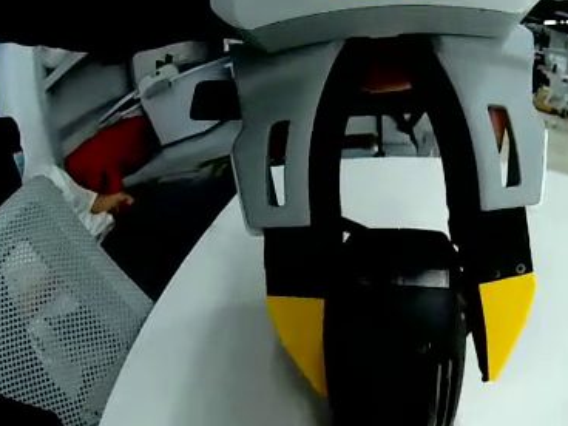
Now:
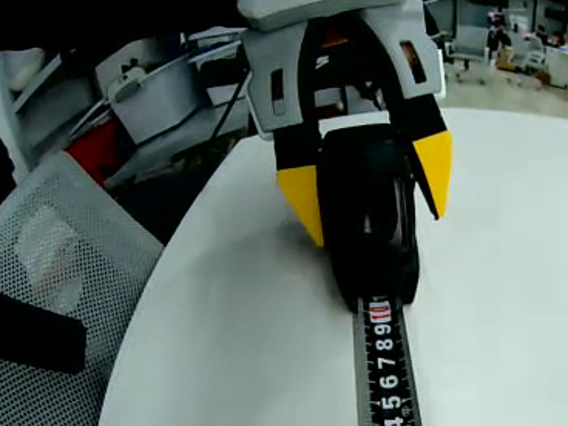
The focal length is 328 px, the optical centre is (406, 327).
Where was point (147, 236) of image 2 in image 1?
[136, 292]
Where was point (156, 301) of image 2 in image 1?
[138, 388]
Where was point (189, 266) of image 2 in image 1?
[175, 350]
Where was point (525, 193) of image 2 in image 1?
out of view
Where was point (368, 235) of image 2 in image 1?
[391, 416]
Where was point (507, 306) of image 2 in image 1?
out of view
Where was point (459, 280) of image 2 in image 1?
out of view
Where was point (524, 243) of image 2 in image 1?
out of view
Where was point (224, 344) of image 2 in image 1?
out of view
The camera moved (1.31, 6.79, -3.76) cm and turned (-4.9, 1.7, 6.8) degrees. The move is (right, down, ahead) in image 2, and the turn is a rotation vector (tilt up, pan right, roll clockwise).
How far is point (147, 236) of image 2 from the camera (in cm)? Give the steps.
Match in image 1: (136, 292)
Lens distortion: too large to triangulate
Estimated depth ~ 23.9 cm
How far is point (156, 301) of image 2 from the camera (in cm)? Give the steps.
Match in image 1: (138, 388)
Lens distortion: too large to triangulate
Estimated depth ~ 19.8 cm
